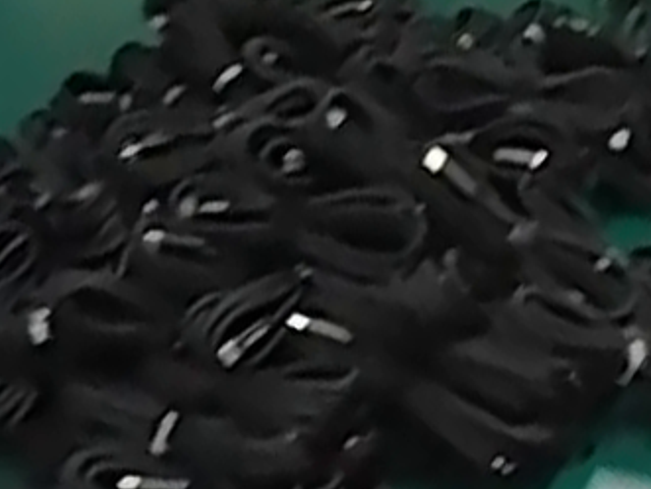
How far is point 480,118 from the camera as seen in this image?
687mm

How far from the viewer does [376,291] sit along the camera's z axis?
0.566m

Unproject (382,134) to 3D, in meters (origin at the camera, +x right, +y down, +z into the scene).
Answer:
(0.024, -0.047, 0.615)

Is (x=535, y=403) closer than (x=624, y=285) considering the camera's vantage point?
Yes

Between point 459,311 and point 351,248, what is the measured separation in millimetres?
61

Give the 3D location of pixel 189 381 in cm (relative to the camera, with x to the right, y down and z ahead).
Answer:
(-5.4, 5.5, 57.4)

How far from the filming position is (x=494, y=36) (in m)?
0.878

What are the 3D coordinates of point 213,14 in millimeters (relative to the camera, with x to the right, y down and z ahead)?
(-55, -114, 721)

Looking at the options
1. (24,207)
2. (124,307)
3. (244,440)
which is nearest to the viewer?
(244,440)

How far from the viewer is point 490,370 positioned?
0.557m

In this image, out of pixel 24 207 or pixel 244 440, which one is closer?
pixel 244 440

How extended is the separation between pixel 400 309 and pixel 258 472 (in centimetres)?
8.5

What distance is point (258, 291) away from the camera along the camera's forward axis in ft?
1.961

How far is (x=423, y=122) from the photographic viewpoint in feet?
2.300

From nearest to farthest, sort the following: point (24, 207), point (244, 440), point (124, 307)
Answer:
1. point (244, 440)
2. point (124, 307)
3. point (24, 207)

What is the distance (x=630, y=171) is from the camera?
2.420 ft

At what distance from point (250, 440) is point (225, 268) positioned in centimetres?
10.2

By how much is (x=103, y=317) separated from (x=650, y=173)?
29.9cm

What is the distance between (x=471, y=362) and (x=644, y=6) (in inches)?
11.40

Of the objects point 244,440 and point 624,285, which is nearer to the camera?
point 244,440

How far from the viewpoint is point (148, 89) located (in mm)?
745

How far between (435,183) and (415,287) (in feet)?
0.183

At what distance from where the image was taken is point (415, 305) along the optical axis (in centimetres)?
55.7
